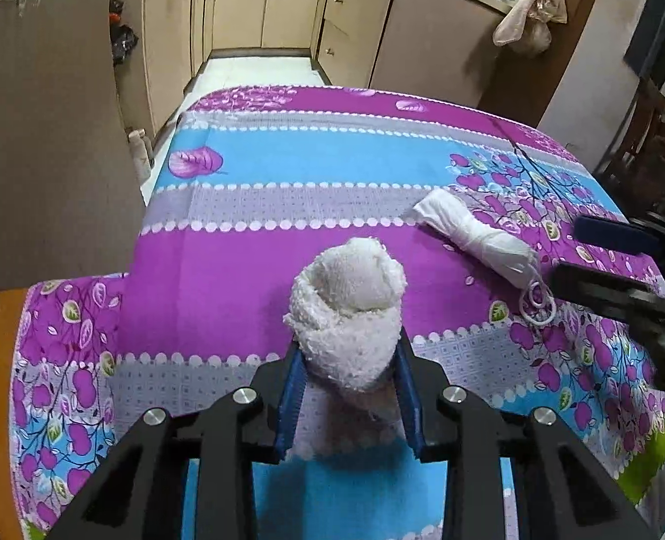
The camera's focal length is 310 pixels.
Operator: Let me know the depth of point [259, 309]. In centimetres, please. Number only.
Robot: 14.2
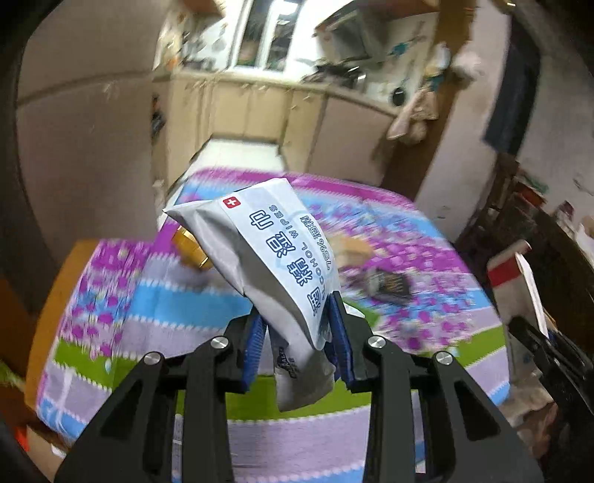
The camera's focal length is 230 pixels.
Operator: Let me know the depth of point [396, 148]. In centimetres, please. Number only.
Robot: 121.8
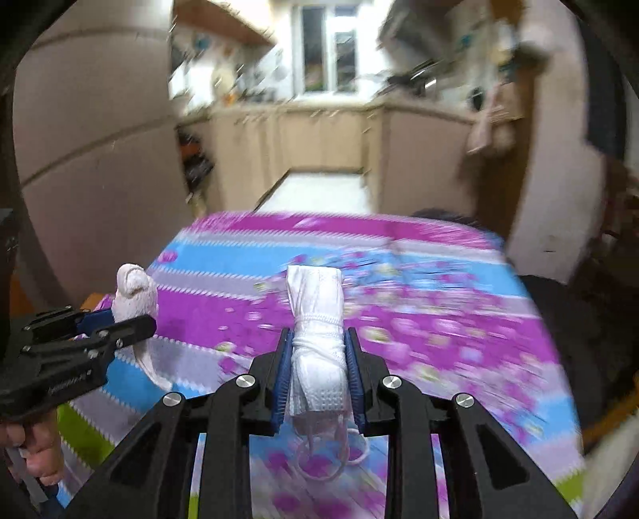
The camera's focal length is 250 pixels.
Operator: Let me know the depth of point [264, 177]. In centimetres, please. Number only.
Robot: 183.4
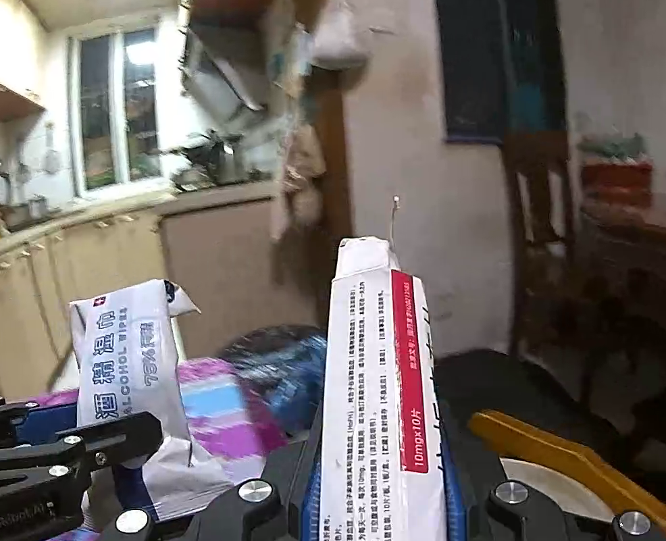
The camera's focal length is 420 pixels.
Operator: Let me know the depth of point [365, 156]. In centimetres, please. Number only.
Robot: 122.5
